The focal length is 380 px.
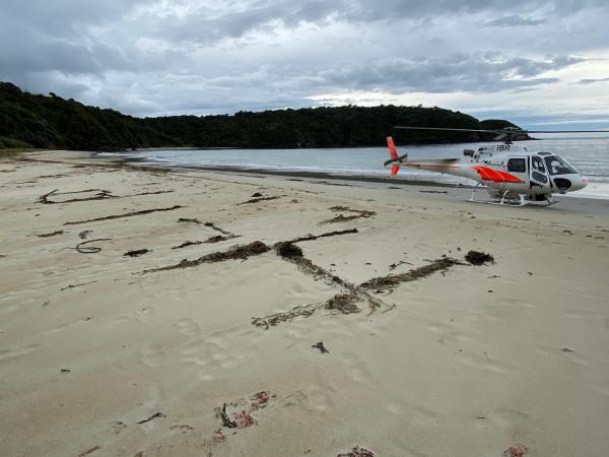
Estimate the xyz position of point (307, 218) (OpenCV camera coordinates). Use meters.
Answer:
(0.06, -0.21, 8.48)

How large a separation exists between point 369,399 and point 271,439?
0.72 meters

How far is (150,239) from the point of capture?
266 inches

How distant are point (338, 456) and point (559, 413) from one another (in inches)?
58.9

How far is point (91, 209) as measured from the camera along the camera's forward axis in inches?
374

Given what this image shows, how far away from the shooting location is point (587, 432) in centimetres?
232

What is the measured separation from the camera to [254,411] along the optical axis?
97.5 inches

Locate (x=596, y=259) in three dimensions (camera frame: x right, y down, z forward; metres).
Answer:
(4.28, 0.45, 5.63)

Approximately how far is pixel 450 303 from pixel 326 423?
224 centimetres

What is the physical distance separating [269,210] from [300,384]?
7037 mm

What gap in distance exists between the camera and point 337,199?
11.6 m

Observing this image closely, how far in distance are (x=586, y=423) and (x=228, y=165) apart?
36995 millimetres

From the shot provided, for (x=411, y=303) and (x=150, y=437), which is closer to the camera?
(x=150, y=437)

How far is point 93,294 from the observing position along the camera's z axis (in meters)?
4.33

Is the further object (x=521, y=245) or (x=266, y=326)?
(x=521, y=245)

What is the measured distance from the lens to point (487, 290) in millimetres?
4406

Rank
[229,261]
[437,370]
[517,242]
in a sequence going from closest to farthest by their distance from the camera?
[437,370] → [229,261] → [517,242]

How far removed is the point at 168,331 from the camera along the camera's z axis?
11.5ft

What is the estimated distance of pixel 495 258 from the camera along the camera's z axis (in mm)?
5602

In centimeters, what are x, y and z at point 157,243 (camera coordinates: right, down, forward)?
(-248, 25, 651)

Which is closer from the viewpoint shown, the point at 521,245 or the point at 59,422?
the point at 59,422

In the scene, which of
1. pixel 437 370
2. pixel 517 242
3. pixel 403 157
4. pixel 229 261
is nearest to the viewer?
pixel 437 370

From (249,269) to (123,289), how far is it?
5.04ft
